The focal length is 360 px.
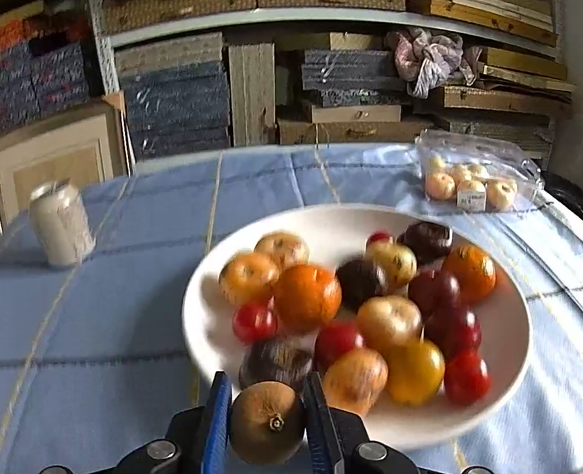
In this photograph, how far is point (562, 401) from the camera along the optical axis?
0.188 meters

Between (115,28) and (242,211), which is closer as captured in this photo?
(242,211)

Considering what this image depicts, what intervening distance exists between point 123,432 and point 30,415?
0.281 feet

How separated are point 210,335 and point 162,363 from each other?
0.046 metres

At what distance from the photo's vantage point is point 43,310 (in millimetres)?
290

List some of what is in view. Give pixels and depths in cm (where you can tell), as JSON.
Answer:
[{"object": "worktop", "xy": [44, 360], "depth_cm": 23.5}, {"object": "plate", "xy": [207, 338], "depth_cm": 22.9}, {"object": "dull brown fruit", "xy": [266, 422], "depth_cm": 9.7}, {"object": "clear pack", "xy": [475, 175]}]

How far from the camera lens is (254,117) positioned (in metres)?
1.303

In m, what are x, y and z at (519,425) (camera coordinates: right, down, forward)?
(0.155, 0.117, 0.179)

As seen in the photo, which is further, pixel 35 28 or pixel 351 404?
pixel 35 28

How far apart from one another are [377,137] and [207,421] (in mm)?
1375

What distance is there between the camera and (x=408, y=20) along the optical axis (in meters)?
1.123

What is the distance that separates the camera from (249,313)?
22.8 cm

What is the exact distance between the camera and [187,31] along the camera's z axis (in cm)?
112.4

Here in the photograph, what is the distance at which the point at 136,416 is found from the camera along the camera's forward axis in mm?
198

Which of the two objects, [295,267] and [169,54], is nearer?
[295,267]

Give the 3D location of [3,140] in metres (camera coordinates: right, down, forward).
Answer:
(-1.121, -0.440, 1.055)

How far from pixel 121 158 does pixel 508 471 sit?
132.8cm

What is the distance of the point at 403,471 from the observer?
0.207 feet
